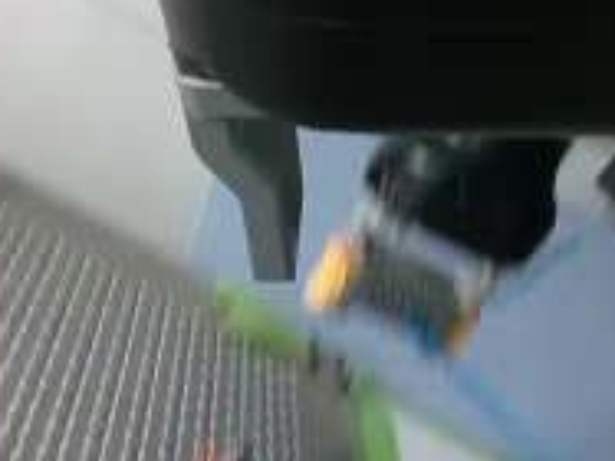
**What's the camera-distance offset of the spot at pixel (4, 327) beyond the held connector near (406, 281) in mm? Just the number.**
183

**What is the distance between the camera and the spot at pixel (123, 169) in mm? Just the number.**
1190

**In this picture, how far from the camera is the spot at pixel (110, 103) in mm? Just the number.**
1156

**Determine whether the spot at pixel (314, 238) or the spot at pixel (462, 146) is closer to the camera.**
spot at pixel (462, 146)

**From where this photo was taken, how far away is the spot at pixel (432, 232) in mm? Just the number.**
354

**Please tell me the depth of the spot at pixel (103, 186) as seen from the camera. Report lengths in mm. Just the number.**
1197

**In the actual world, the spot at pixel (432, 232) is how far from the held connector near (406, 281) in mm? Just the number.**
26

